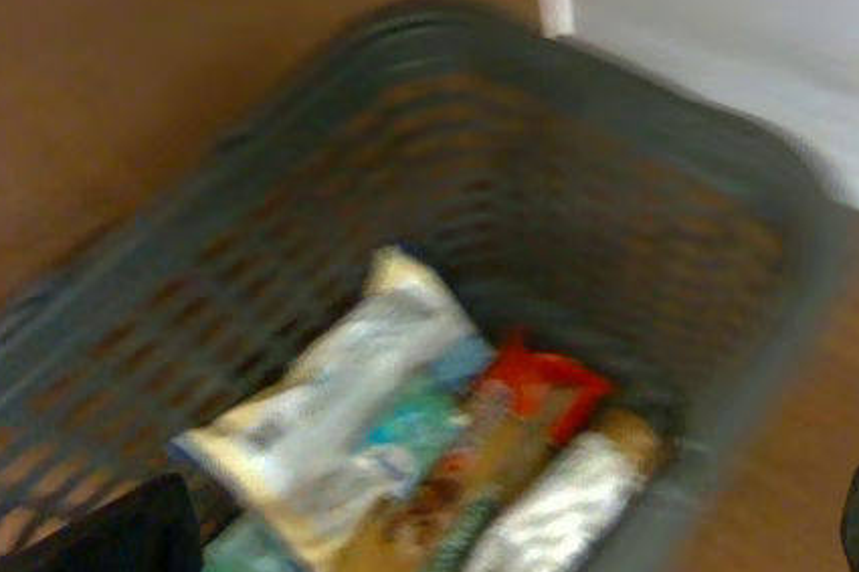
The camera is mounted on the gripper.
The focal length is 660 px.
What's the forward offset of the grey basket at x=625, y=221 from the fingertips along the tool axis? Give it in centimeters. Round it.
30 centimeters

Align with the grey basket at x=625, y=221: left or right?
right

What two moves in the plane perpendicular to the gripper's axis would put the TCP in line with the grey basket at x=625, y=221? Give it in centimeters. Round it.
right by 6 centimeters / down by 8 centimeters

